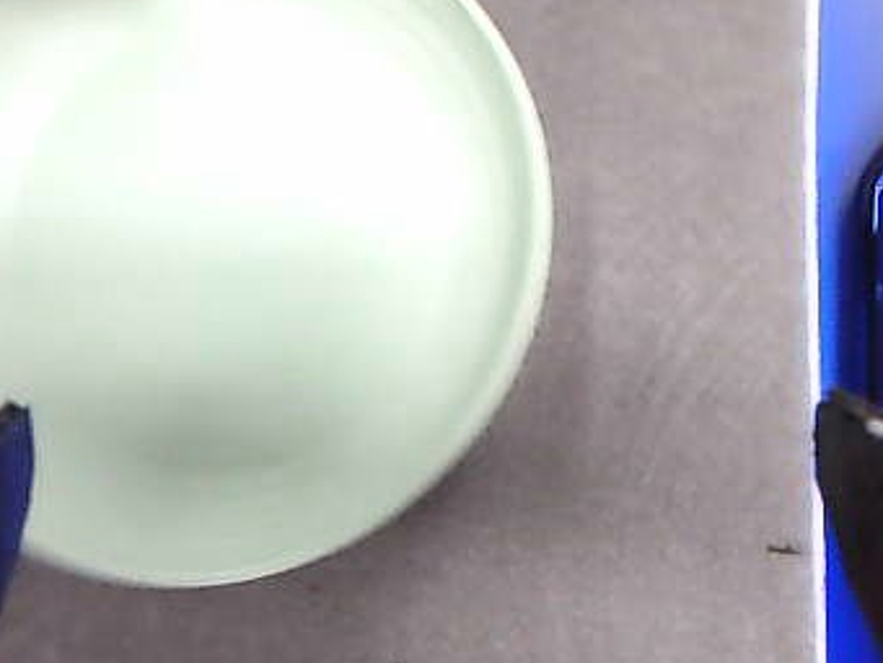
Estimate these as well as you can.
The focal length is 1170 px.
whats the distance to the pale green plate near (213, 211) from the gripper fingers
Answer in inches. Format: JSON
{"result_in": 9.9}
